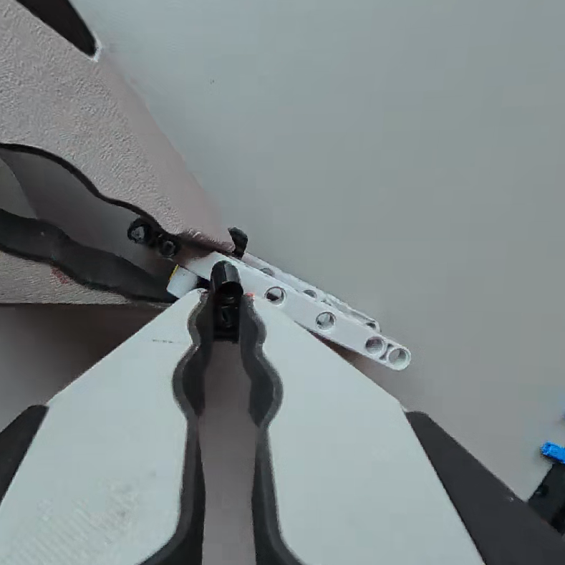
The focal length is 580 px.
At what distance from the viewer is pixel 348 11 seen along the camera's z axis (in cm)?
18.7

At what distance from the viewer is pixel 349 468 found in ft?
0.271

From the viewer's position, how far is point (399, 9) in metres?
0.186

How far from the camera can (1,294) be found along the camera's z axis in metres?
0.131

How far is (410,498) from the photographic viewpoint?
0.078 metres
